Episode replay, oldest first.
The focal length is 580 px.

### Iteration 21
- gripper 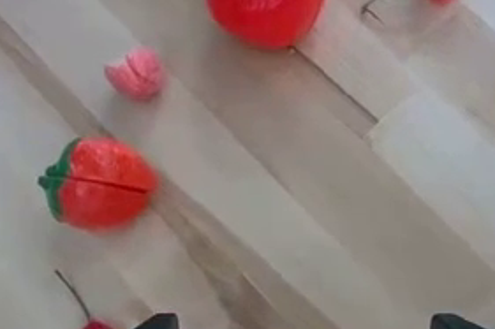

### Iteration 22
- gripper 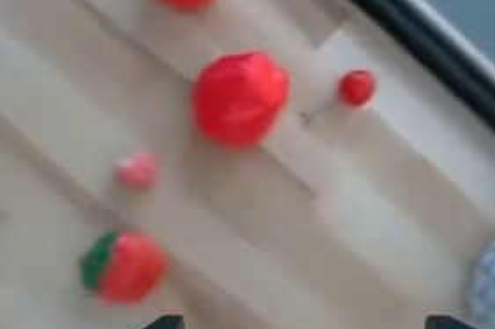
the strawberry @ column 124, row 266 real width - 4.3 centimetres
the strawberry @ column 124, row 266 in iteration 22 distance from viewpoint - 32.2 centimetres
